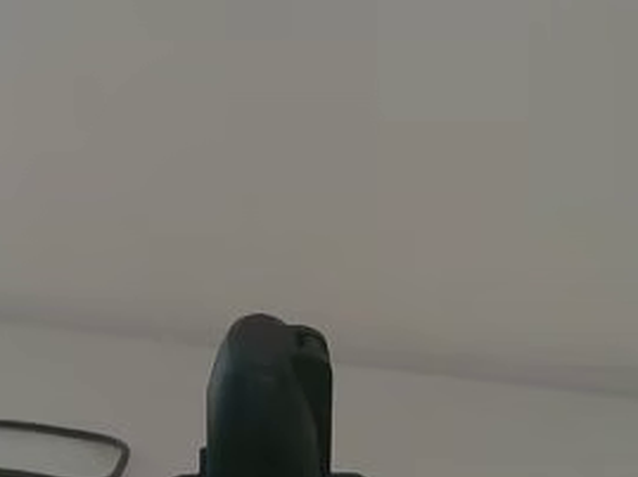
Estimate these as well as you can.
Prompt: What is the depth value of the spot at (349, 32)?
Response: 59 centimeters from the camera.

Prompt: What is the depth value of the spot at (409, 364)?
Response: 66 centimeters from the camera.

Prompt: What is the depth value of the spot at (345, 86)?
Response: 61 centimeters from the camera.

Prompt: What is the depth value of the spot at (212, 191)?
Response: 67 centimeters from the camera.

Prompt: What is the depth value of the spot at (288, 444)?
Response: 15 centimeters from the camera.

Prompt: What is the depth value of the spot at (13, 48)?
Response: 69 centimeters from the camera.

